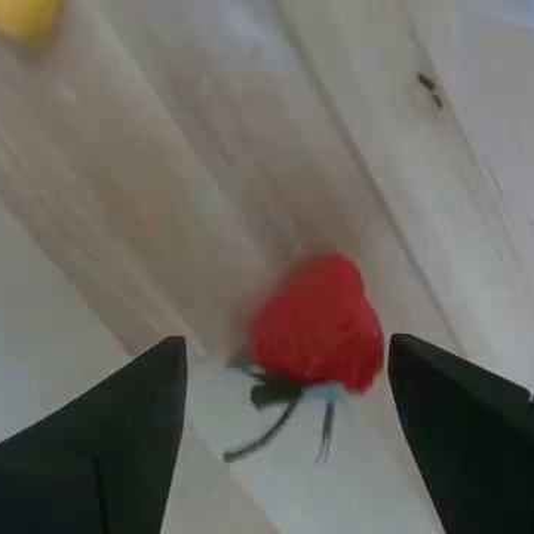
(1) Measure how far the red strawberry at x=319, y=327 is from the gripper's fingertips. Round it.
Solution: The gap is 0.02 m.
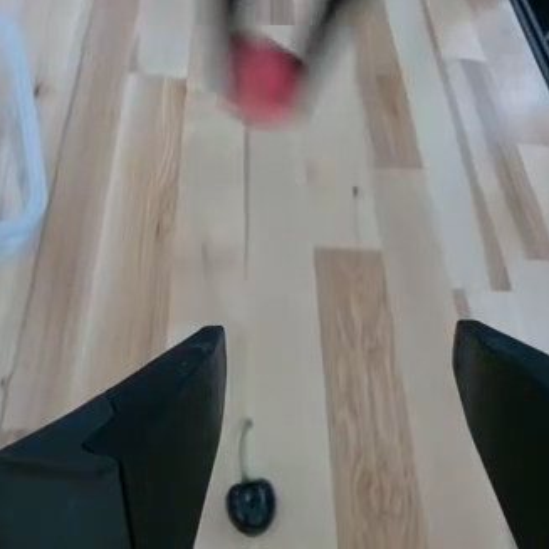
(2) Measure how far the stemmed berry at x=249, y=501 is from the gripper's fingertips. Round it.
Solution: The gap is 0.18 m.
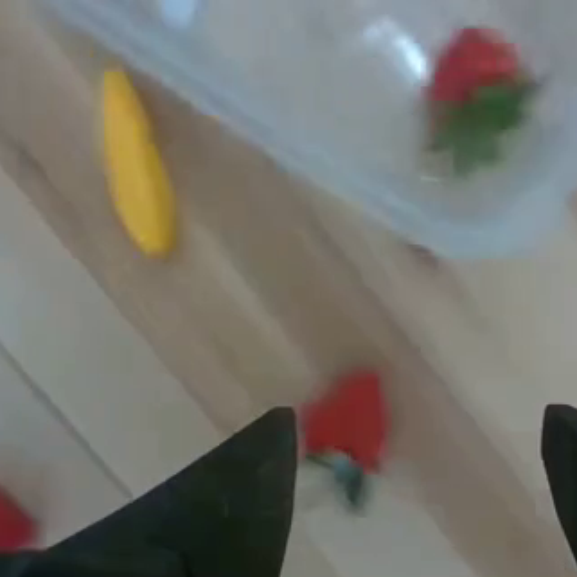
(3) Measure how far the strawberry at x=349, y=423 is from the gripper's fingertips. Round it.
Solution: The gap is 0.11 m.
